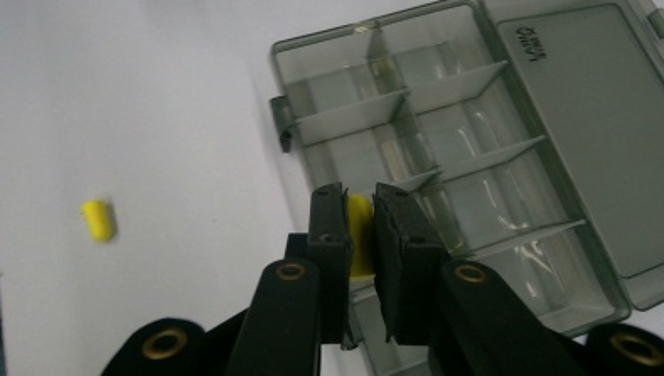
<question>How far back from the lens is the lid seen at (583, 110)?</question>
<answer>9.8 in</answer>
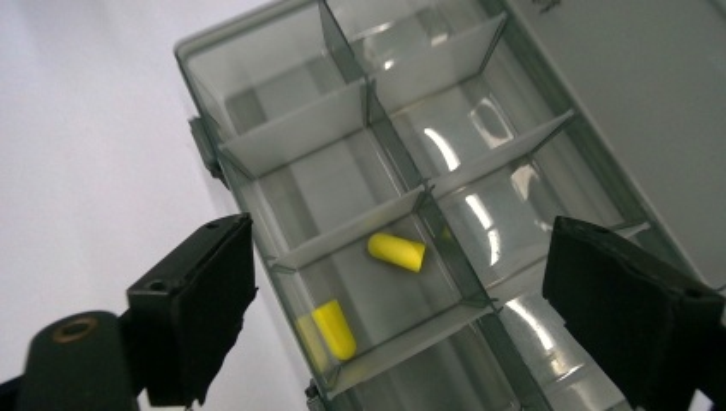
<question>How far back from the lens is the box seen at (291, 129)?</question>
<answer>6.0 in</answer>
